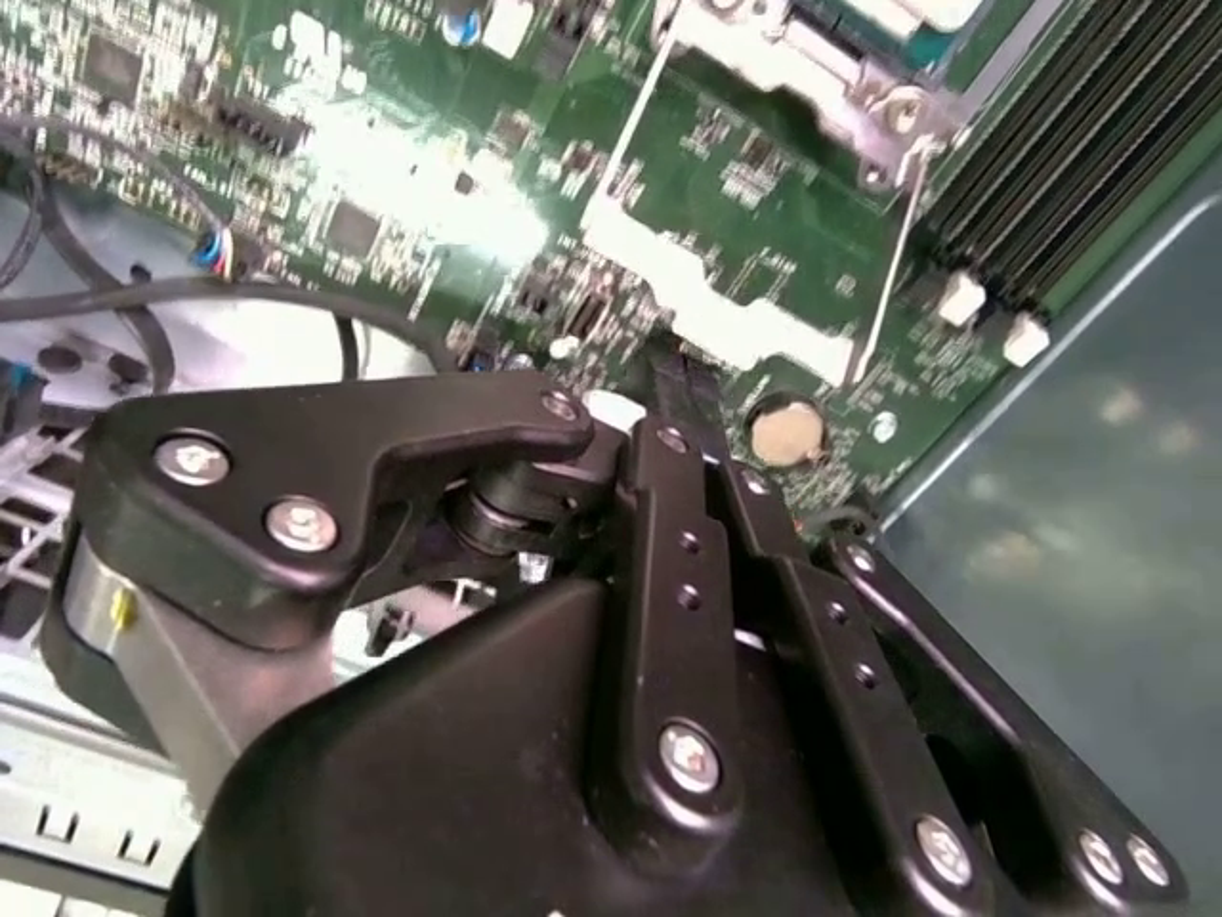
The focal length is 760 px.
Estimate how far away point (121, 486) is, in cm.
6.5
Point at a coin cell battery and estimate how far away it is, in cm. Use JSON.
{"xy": [783, 436], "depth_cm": 20.5}
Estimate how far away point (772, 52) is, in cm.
15.4
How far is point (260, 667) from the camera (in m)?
0.068
